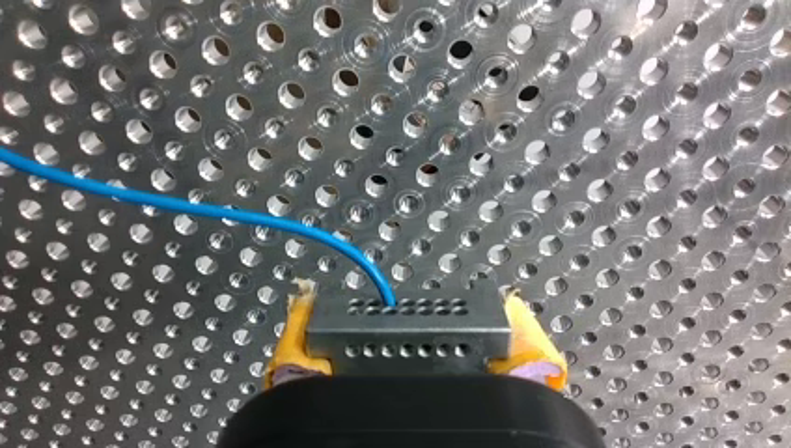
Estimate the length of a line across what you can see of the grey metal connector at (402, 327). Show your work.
Actual size: about 4.0 cm
Endpoints: (308, 329), (508, 325)
Size in the image = sqrt((508 - 308)^2 + (329 - 325)^2) = 200 px
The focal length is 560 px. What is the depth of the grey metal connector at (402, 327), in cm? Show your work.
Depth = focal length * actual size / size in the image = 560 * 4.0 / 200 = 11.2 cm
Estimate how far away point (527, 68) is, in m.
0.188
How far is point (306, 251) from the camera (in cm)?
23.1
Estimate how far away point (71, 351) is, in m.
0.268
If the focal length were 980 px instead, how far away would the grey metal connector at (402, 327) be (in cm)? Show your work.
Depth = focal length * actual size / size in the image = 980 * 4.0 / 200 = 19.6 cm
